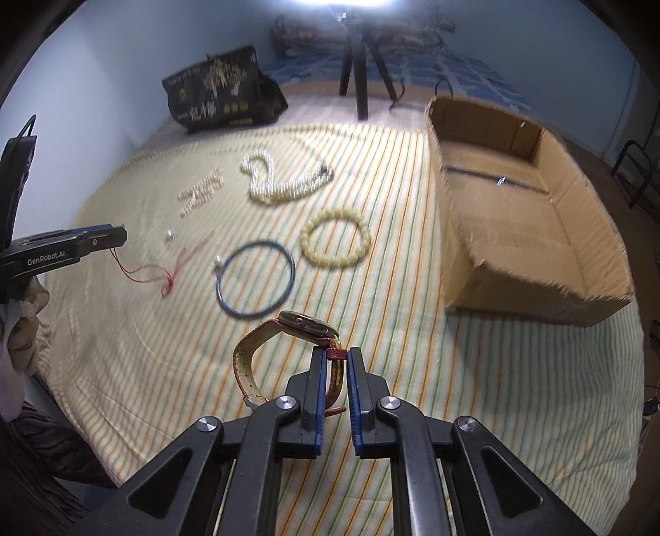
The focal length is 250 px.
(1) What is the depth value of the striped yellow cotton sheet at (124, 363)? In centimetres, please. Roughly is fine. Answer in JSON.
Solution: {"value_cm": 18}
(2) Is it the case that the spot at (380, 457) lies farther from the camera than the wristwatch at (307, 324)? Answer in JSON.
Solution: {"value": false}
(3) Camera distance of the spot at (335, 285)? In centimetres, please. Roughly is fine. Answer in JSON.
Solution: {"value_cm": 19}
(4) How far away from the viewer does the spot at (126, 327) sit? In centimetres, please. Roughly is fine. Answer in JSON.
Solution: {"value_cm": 19}
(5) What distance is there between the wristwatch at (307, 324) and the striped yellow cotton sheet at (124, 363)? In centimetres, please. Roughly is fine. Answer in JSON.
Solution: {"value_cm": 20}
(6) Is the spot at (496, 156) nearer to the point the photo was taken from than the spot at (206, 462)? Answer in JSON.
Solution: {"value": false}
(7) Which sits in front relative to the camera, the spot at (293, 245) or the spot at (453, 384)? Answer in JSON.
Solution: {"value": "spot at (453, 384)"}
